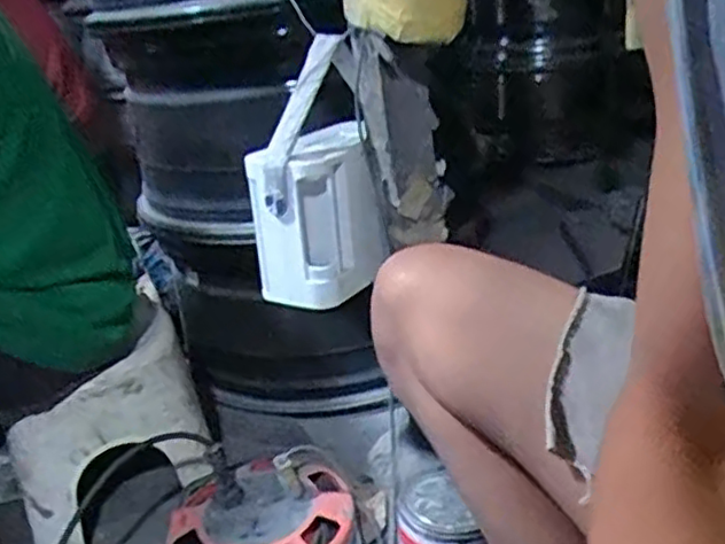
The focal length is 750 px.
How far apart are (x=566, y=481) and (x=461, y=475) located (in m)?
0.09

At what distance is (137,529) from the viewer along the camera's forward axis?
0.90 metres

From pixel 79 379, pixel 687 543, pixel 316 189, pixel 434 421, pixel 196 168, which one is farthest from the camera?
pixel 196 168

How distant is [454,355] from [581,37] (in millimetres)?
1348

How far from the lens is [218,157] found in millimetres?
961

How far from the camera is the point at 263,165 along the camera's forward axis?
0.73 m

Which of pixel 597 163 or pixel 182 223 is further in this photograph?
pixel 597 163

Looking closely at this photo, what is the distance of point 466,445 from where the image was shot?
0.53 metres

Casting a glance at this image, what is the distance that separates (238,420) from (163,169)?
0.37 meters

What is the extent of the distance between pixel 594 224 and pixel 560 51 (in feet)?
1.37

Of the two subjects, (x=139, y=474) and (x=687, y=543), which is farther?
(x=139, y=474)

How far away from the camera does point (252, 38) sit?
36.35 inches

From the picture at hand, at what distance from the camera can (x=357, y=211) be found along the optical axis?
774 millimetres

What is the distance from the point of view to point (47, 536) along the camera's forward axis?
2.749 ft

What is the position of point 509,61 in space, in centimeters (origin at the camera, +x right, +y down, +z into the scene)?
(32.6, -46.6, 167.0)

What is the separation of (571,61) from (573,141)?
0.20 m

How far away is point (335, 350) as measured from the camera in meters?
1.08

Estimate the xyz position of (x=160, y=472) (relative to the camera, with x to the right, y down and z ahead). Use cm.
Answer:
(-26.8, 26.5, 99.9)

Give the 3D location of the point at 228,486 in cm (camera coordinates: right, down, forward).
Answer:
(-14.5, 23.2, 81.8)

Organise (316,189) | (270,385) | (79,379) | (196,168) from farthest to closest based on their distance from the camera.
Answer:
(270,385) > (196,168) > (79,379) > (316,189)

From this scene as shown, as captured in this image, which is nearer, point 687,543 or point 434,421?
point 687,543

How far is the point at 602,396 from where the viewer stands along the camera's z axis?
1.588 ft

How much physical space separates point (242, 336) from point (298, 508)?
1.044ft
